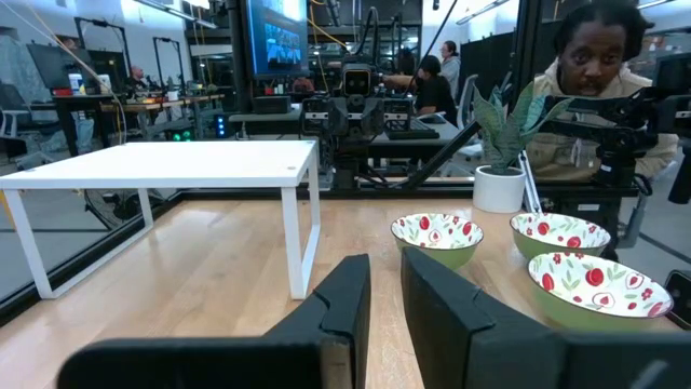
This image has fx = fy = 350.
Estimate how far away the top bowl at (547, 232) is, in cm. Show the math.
Real size ≈ 12.7 cm
Edge pixels: (513, 236), (607, 232)
Size in pixels = √((607 - 513)² + (236 - 232)²) = 94 px
Depth = focal length × real size / size in pixels = 350 × 12.7 / 94 = 47.3 cm
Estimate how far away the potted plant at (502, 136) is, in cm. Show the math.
Real size ≈ 23.5 cm
Edge pixels: (473, 199), (527, 85)
Size in pixels = √((527 - 473)² + (199 - 85)²) = 126 px
Depth = focal length × real size / size in pixels = 350 × 23.5 / 126 = 65.3 cm
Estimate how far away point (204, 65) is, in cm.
484.9
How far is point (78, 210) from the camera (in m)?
3.019
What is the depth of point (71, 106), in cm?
343.1
